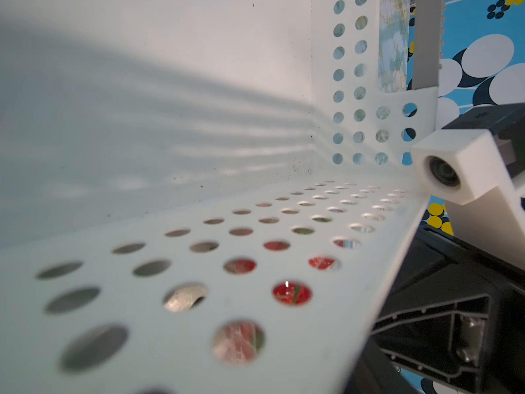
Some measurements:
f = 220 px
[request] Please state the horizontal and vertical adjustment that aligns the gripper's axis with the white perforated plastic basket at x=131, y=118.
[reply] left: 58 mm, up: 68 mm
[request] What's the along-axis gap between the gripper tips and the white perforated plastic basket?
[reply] 37 mm
